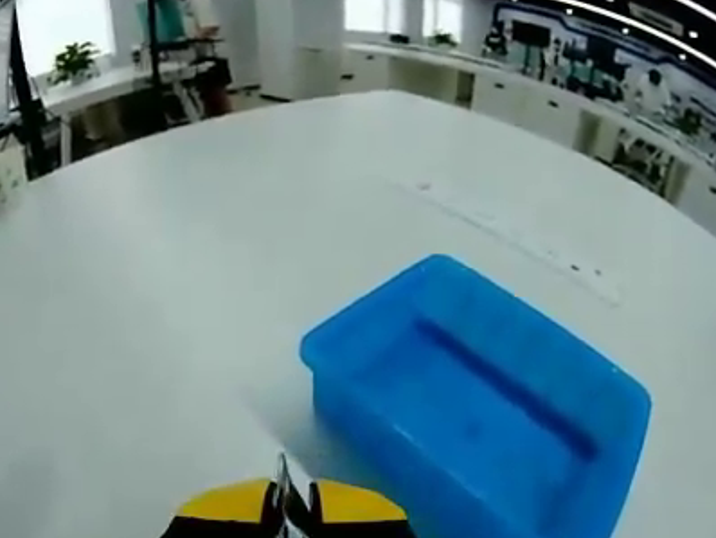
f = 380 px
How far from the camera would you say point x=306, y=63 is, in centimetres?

353.8 centimeters

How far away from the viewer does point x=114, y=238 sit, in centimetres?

31.6 centimeters

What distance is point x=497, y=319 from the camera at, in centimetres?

21.9 centimeters

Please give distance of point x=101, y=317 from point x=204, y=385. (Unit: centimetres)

10.9 centimeters

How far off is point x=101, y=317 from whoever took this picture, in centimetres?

23.2 centimeters

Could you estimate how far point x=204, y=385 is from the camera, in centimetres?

20.1 centimeters

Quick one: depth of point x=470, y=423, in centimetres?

19.7 centimeters

